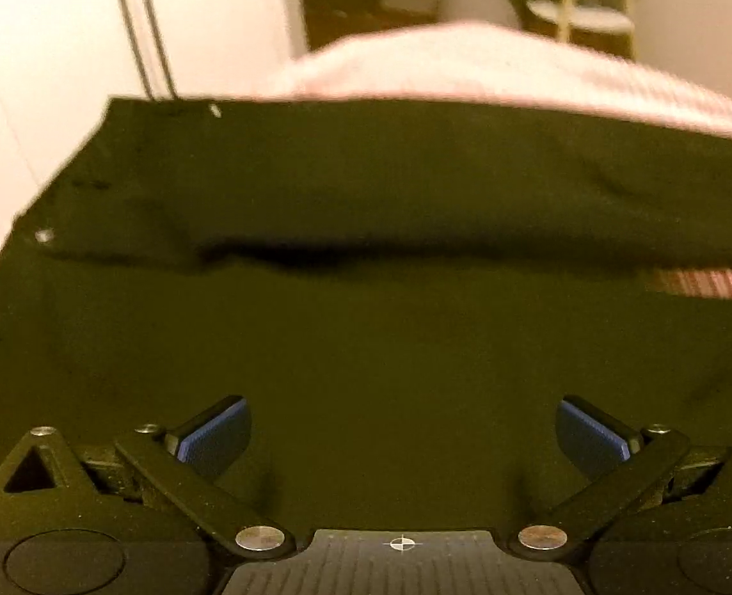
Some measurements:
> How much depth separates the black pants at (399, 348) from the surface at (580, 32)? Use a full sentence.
The depth of the surface at (580, 32) exceeds that of the black pants at (399, 348) by 1168 millimeters.
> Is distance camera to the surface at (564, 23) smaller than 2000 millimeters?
yep
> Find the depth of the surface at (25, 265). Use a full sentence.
The distance from the camera to the surface at (25, 265) comes out to 305 millimeters.
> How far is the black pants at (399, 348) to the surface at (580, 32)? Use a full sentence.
The black pants at (399, 348) and the surface at (580, 32) sit about 1685 millimeters from each other.
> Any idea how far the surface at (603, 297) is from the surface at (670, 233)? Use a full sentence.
The distance separating the surface at (603, 297) and the surface at (670, 233) is roughly 80 millimeters.
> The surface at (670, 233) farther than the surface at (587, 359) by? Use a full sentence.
The offset in depth of the surface at (670, 233) relative to the surface at (587, 359) is 48 millimeters.
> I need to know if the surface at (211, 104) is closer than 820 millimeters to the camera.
yep
